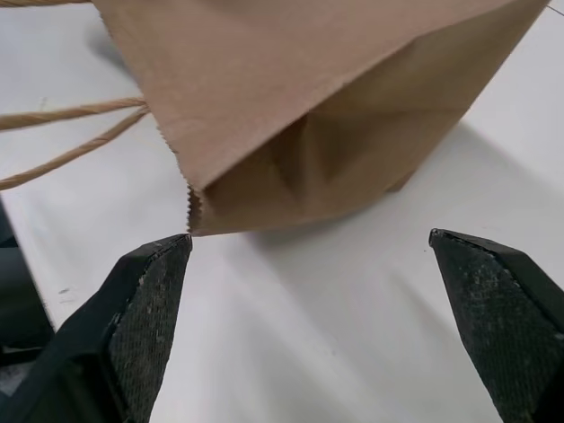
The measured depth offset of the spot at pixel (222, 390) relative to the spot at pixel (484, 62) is 25 mm.
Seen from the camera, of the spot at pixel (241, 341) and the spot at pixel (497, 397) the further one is the spot at pixel (241, 341).
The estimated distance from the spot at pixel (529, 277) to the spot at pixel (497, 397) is 26 mm.
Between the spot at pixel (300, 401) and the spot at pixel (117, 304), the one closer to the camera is the spot at pixel (117, 304).
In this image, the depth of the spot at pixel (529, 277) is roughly 69 mm.
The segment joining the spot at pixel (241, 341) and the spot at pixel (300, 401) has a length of 34 mm.
